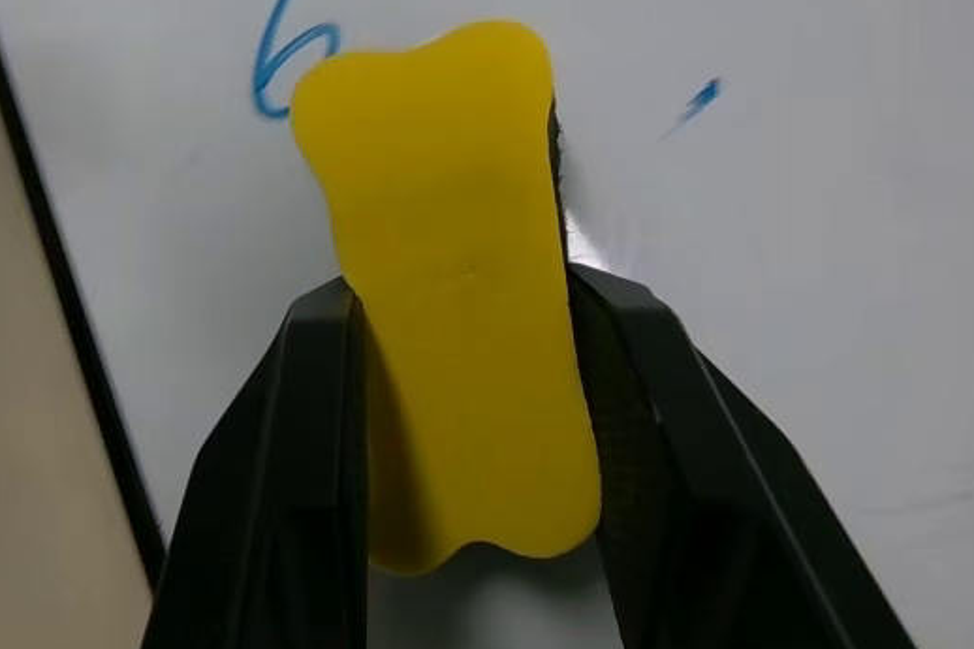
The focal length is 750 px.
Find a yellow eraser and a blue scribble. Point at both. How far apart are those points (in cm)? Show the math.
Yellow eraser: at (424, 140), depth ~ 9.2 cm
Blue scribble: at (269, 63), depth ~ 13.6 cm
Difference in the image plane ~ 3.3 cm
Depth difference = 13.6 - 9.2 = 4.4 cm
Total distance = sqrt(difference in the image plane**2 + depth difference**2) = sqrt(3.3**2 + 4.4**2) = 5.5 cm
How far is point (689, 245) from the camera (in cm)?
10.8
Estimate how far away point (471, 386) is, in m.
0.084
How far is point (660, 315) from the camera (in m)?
0.080
